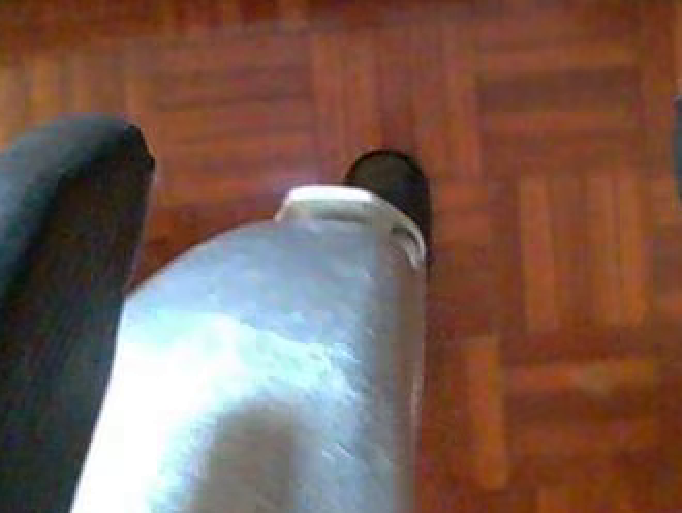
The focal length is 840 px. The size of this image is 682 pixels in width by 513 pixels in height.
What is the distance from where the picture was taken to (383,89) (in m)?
0.65

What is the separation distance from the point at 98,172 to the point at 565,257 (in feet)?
2.03

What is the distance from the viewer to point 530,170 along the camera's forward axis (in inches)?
25.72

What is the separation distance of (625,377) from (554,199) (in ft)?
0.51

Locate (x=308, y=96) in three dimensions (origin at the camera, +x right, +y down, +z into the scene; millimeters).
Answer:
(-25, -127, 654)

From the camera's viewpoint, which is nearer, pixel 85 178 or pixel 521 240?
pixel 85 178

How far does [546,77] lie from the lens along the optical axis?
640mm

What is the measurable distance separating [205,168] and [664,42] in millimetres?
375

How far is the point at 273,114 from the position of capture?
658 millimetres

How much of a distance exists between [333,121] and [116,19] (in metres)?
0.19

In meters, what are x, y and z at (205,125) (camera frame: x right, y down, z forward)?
(-0.108, -0.105, 0.663)

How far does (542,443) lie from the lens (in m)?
0.69

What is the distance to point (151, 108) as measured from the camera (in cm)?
66.5

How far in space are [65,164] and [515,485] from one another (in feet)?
2.19

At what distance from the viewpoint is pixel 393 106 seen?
25.64 inches

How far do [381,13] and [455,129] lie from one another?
10.8cm

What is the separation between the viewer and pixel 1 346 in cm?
6.1

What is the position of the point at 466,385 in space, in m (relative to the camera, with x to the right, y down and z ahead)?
(0.103, 0.106, 0.683)

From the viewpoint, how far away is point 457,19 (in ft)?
2.09

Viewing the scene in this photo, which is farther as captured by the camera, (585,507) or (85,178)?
(585,507)

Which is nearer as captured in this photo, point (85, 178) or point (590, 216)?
point (85, 178)
